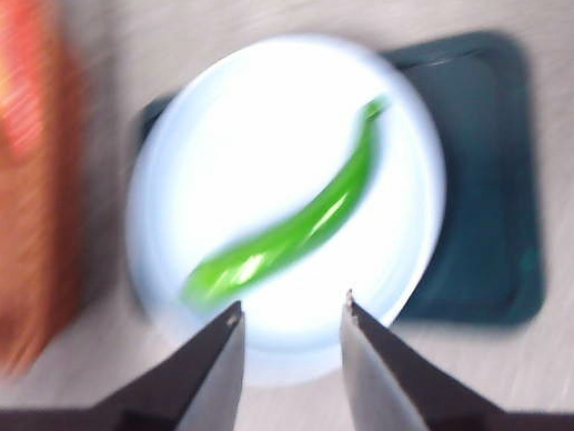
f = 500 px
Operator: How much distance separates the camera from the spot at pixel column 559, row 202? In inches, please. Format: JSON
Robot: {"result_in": 9.7}
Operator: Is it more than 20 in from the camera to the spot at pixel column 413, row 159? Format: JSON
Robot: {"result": false}
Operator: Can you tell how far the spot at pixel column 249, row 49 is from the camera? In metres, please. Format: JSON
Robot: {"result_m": 0.322}
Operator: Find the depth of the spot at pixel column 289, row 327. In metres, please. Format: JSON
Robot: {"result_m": 0.299}
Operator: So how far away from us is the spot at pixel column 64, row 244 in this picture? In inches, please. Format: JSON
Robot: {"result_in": 14.0}
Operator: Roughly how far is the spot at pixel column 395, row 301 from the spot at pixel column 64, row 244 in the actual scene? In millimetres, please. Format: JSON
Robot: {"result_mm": 235}
